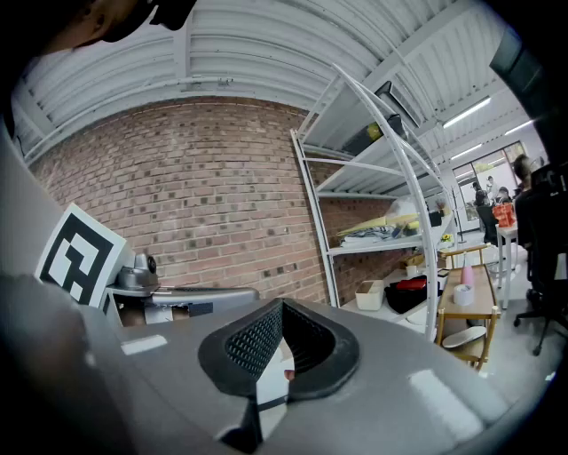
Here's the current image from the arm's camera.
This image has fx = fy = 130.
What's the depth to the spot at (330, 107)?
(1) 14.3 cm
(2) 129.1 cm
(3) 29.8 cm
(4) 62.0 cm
(4) 62.0 cm
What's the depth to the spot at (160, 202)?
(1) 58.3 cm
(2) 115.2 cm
(1) 58.3 cm
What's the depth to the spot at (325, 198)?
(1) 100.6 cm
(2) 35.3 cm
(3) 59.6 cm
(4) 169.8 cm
(1) 100.6 cm
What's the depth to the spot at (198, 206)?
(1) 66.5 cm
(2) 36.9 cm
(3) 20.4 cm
(1) 66.5 cm
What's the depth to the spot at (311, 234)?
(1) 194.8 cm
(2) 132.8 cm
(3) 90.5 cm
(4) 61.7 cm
(3) 90.5 cm
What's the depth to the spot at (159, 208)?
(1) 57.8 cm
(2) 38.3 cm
(1) 57.8 cm
